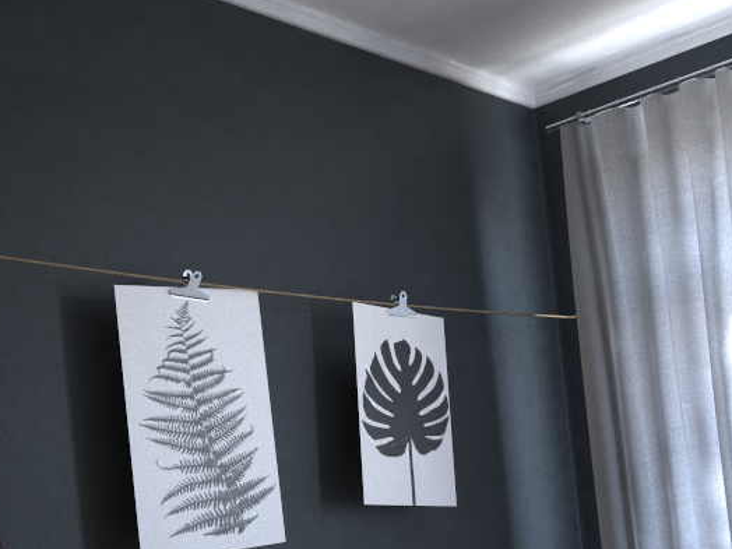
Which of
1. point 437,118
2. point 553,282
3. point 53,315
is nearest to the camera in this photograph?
point 53,315

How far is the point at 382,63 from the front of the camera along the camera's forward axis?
4004mm

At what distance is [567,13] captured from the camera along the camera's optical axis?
3978 millimetres

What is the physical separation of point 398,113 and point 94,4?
1.17 m

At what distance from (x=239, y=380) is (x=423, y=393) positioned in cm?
71

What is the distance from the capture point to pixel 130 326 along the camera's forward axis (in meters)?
2.90

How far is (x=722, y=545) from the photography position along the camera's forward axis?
376 cm

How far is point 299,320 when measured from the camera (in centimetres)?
347

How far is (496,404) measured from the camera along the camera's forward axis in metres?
4.06

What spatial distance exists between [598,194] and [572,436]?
832 mm

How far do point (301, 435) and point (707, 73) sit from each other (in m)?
1.71

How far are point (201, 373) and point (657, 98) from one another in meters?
1.86

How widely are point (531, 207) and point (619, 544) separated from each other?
1224mm

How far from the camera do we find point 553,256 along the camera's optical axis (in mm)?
4474

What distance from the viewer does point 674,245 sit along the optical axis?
156 inches

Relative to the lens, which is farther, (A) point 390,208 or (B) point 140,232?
(A) point 390,208

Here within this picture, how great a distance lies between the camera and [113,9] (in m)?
3.21

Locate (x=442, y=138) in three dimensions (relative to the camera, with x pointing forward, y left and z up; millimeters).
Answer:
(4157, -246, 441)

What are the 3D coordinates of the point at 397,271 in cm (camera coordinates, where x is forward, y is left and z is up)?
(383, -9, 1)

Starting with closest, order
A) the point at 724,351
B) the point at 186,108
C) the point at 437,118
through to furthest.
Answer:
1. the point at 186,108
2. the point at 724,351
3. the point at 437,118

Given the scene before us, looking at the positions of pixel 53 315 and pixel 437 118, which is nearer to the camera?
pixel 53 315

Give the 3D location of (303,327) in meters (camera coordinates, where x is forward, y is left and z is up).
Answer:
(3.47, 0.17, -0.15)

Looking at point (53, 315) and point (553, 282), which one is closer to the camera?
point (53, 315)
